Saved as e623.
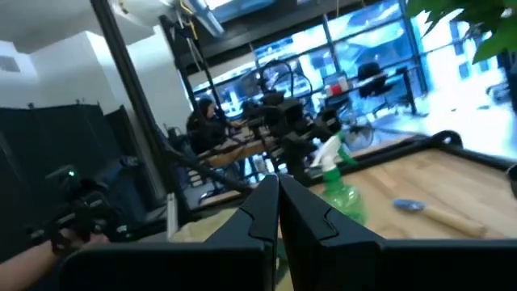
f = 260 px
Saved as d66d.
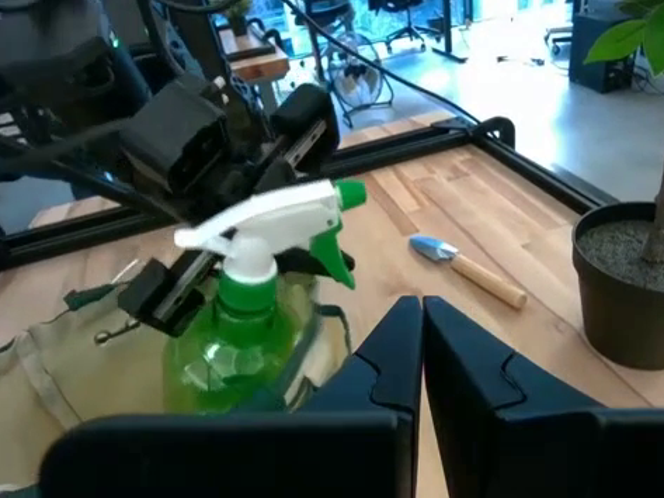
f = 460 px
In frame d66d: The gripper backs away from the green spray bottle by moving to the right.
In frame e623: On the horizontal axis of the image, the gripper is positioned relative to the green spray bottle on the left.
